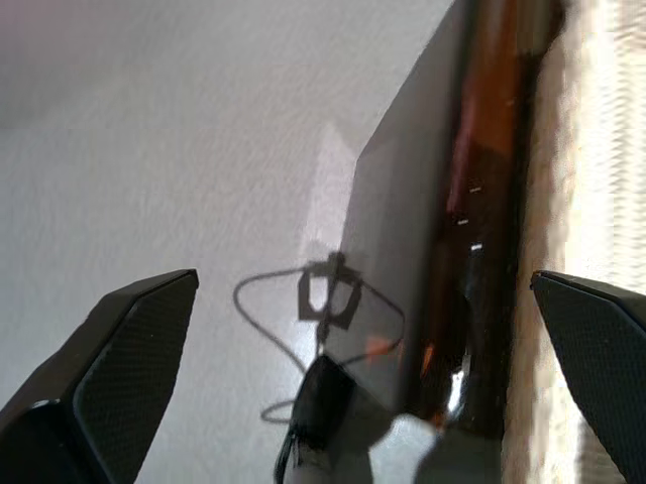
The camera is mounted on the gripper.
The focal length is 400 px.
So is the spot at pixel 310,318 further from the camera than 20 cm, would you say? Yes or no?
yes

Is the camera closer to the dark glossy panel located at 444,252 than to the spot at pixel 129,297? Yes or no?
no

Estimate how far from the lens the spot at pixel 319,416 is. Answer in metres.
About 0.526 m from the camera.

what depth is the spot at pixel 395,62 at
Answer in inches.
23.0 in or so.

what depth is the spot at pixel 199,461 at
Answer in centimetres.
The spot at pixel 199,461 sits about 53.1 cm away.

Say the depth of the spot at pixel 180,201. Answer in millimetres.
Its depth is about 571 mm.

